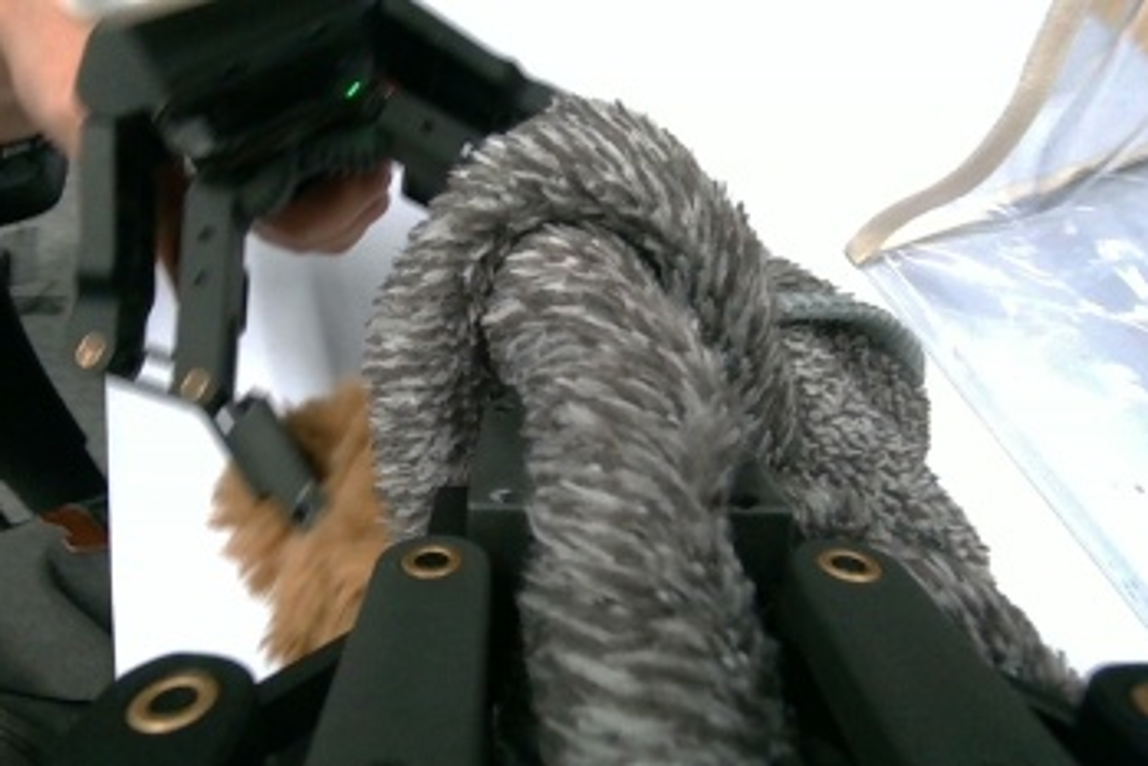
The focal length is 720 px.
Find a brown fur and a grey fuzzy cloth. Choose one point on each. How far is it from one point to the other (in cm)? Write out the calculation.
Brown fur: pixel (307, 567), depth ≈ 15.3 cm
Grey fuzzy cloth: pixel (590, 287), depth ≈ 8.4 cm
Gap across the image ≈ 7.4 cm
Depth gap = 15.3 − 8.4 = 6.9 cm
Total distance = √(gap across the image² + depth gap²) = √(7.4² + 6.9²) = 10.1 cm
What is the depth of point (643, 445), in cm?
7.5
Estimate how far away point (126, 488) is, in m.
0.262
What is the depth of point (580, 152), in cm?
8.9
